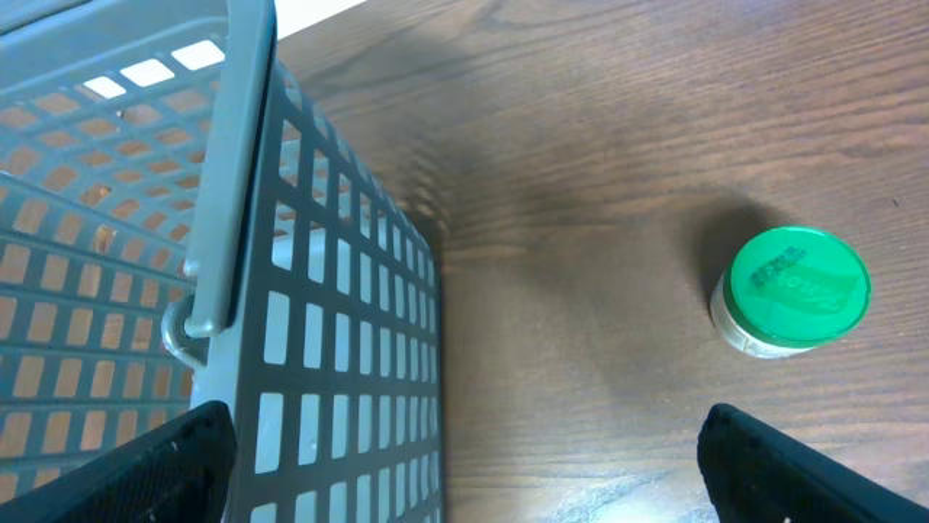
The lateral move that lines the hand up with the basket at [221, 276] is 2.6 in left.
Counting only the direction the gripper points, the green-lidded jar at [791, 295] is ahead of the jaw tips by 5.7 in.
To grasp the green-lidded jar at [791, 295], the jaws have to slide right.
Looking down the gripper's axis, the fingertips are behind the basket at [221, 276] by 1.6 in.
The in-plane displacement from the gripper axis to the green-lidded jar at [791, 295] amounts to 6.8 in right and 2.1 in down.
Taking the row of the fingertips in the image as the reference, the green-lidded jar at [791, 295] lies above it.
